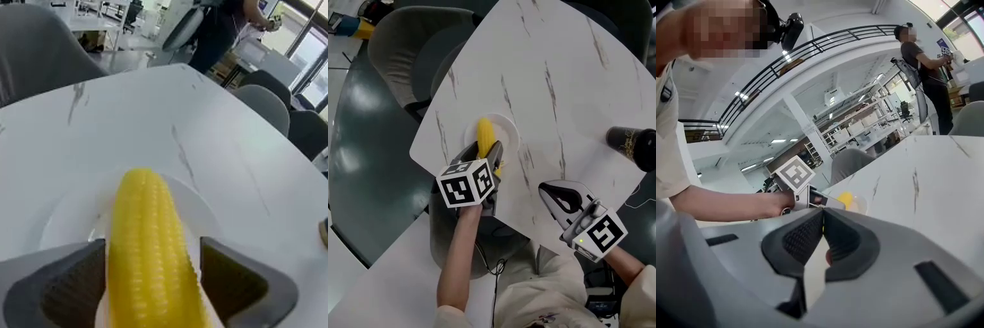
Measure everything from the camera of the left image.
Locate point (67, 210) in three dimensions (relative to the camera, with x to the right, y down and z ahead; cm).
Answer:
(-7.7, 3.8, 12.3)

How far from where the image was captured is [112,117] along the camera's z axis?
209 mm

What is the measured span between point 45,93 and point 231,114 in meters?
0.364

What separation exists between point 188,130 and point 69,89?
187 mm

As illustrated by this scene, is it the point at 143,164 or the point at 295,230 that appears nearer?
the point at 143,164

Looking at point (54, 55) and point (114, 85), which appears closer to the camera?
point (114, 85)

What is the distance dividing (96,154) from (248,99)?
759mm

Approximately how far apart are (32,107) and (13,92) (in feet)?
1.216

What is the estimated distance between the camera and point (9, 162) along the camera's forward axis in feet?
0.398

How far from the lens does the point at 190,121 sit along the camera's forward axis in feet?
0.917

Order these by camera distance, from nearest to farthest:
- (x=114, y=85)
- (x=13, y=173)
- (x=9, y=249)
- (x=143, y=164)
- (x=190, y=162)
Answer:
1. (x=9, y=249)
2. (x=13, y=173)
3. (x=143, y=164)
4. (x=190, y=162)
5. (x=114, y=85)

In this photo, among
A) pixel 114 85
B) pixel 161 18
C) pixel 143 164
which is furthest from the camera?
pixel 161 18

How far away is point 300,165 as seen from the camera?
0.385 meters

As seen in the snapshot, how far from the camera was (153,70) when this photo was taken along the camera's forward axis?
355mm

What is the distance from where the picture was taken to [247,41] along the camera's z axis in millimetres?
1526

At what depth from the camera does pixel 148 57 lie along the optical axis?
271.9 cm

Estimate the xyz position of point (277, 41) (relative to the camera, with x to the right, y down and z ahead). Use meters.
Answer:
(2.959, -3.084, 3.355)

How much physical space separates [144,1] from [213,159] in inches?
247.50

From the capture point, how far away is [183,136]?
246mm

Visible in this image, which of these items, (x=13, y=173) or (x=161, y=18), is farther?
(x=161, y=18)

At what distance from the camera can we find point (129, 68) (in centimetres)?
212.1

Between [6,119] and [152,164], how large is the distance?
174 mm

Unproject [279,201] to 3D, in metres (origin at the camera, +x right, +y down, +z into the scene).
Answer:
(0.189, 0.063, 0.251)
